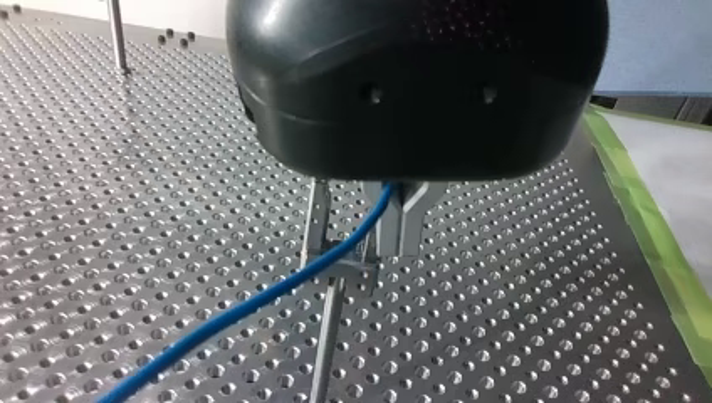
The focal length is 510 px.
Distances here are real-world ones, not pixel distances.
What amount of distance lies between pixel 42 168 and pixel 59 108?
11.3 centimetres

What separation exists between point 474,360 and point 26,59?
23.21 inches

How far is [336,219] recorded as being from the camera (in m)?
0.424

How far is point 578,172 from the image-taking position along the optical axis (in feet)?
1.823

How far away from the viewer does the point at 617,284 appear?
40.7 centimetres

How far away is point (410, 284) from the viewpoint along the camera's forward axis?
0.373 metres

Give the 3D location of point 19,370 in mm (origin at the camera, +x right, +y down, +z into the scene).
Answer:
(-185, 83, 275)

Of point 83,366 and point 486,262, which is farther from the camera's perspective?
point 486,262

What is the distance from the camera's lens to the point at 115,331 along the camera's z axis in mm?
304

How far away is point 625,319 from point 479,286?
4.25 inches

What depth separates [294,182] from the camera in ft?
1.508

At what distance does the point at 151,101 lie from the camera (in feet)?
1.788

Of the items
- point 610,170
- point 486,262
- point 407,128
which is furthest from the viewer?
point 610,170

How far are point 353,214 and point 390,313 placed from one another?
11.3 cm

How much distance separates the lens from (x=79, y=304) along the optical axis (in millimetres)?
316

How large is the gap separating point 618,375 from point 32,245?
0.401m

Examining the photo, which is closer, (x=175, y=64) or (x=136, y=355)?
(x=136, y=355)

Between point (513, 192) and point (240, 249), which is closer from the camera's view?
point (240, 249)

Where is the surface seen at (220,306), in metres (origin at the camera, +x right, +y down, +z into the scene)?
(-0.092, 0.058, 0.335)

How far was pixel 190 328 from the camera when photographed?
1.029 ft

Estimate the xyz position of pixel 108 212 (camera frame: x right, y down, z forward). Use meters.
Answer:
(-0.193, -0.004, 0.390)

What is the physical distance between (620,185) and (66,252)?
51.7cm

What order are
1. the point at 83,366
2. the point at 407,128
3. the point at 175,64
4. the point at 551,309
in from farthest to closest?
the point at 175,64, the point at 551,309, the point at 83,366, the point at 407,128
